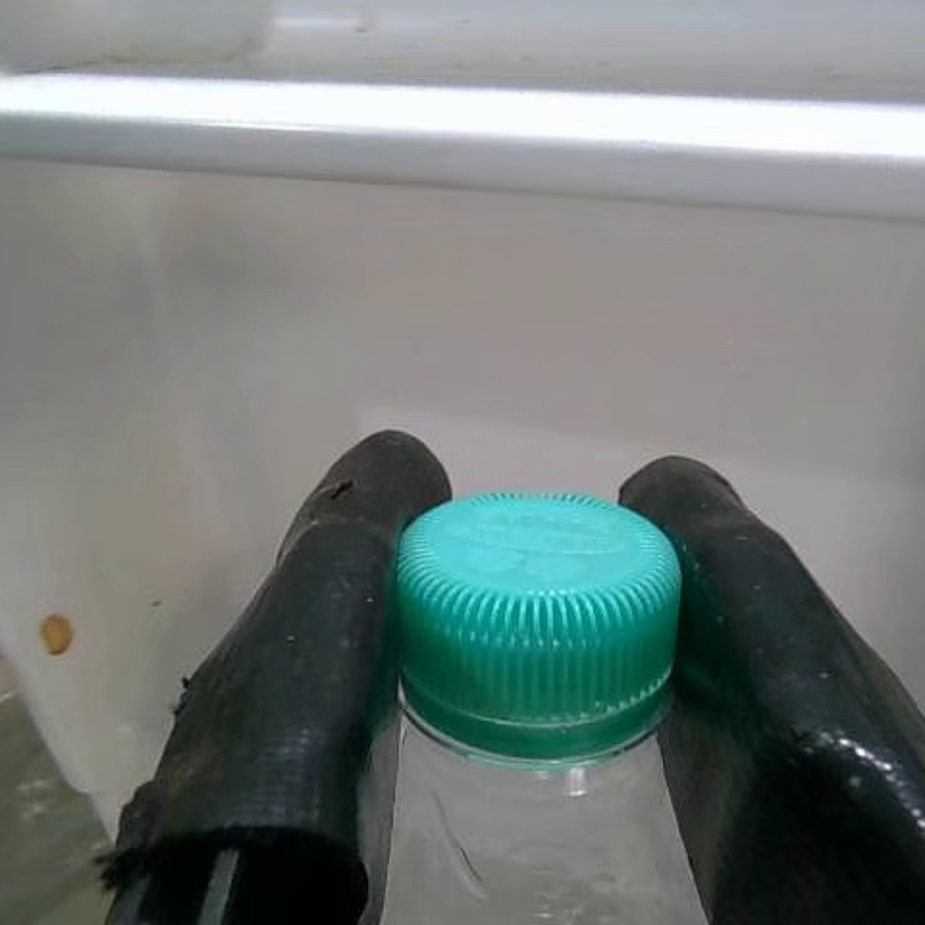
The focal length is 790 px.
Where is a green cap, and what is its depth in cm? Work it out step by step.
Pixel: (540, 598)
Opposite edges: (401, 626), (675, 626)
Apparent size = 675 − 401 = 274 px
True size ≈ 2.5 cm
Depth = focal length × true size ÷ apparent size = 790 × 2.5 ÷ 274 = 7.2 cm
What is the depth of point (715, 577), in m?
0.070
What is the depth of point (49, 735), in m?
0.268
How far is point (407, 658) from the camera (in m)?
0.071
